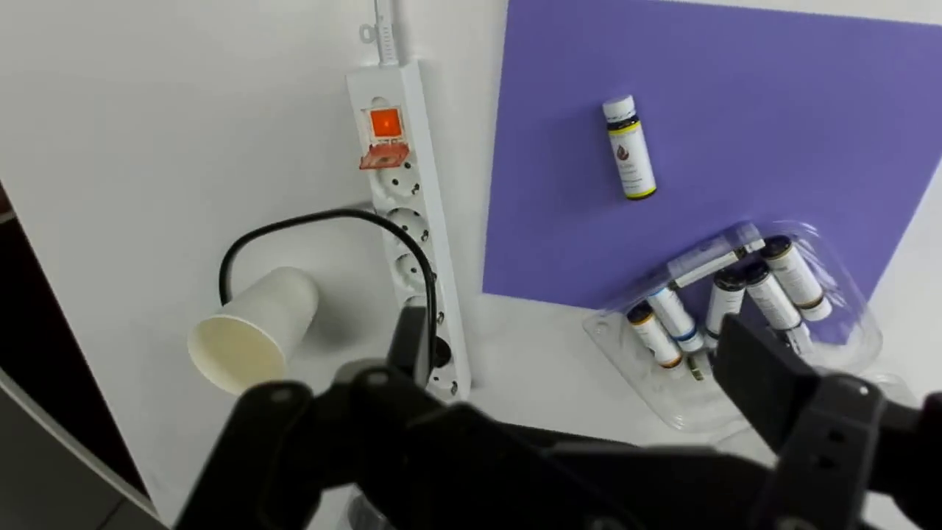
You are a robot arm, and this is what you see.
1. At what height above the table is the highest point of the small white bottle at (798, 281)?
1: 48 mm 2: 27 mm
2
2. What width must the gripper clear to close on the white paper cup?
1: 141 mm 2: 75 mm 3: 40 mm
2
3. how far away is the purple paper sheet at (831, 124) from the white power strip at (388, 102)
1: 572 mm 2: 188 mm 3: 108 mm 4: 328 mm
4
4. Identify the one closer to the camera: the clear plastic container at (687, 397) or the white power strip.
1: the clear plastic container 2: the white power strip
2
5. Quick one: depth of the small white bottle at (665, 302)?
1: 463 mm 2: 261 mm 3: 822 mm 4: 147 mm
1
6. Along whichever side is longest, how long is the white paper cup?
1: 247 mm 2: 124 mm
2
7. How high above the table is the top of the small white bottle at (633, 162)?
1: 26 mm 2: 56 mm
1
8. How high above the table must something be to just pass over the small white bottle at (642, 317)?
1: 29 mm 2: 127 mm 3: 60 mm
1
